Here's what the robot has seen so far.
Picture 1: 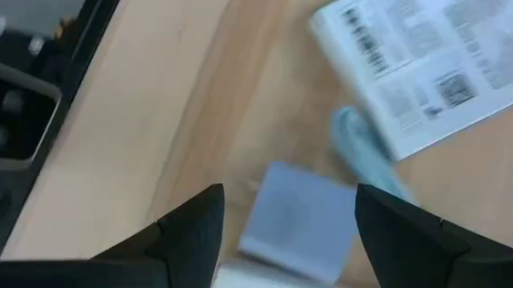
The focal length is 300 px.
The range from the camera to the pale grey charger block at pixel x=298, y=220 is 12.1 cm.
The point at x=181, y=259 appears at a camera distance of 6.4 cm.
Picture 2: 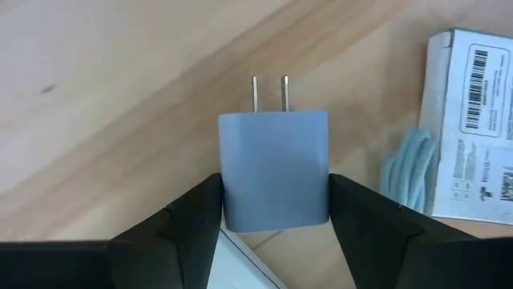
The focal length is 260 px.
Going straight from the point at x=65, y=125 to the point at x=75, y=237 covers 4.9 cm.
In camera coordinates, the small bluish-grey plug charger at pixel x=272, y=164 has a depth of 9.5 cm.
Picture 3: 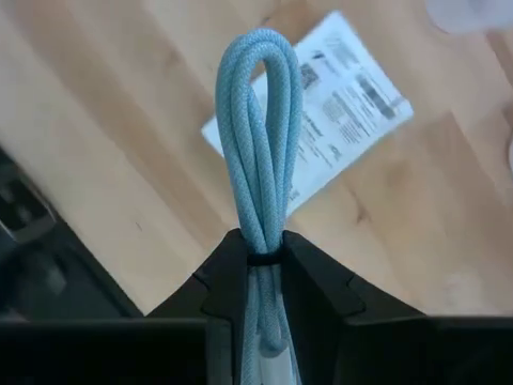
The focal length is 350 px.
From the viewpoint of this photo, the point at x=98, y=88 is 21.7 cm away.
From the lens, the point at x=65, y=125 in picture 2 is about 11.2 cm away.
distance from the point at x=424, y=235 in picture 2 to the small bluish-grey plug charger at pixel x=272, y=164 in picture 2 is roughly 5.0 cm
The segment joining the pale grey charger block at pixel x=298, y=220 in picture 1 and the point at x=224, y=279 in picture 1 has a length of 3.8 cm.
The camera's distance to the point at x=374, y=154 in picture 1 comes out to 12.2 cm.
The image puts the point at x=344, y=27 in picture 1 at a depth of 13.2 cm.
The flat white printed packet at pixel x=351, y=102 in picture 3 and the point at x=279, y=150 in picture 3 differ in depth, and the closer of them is the point at x=279, y=150 in picture 3.
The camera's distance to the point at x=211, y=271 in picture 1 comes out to 8.9 cm.
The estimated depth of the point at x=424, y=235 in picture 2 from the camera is 6.1 cm.
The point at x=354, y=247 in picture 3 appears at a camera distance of 25.6 cm.
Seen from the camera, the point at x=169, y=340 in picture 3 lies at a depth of 3.3 cm.
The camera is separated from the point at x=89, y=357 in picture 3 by 3.3 cm.
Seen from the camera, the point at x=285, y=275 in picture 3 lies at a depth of 9.7 cm.
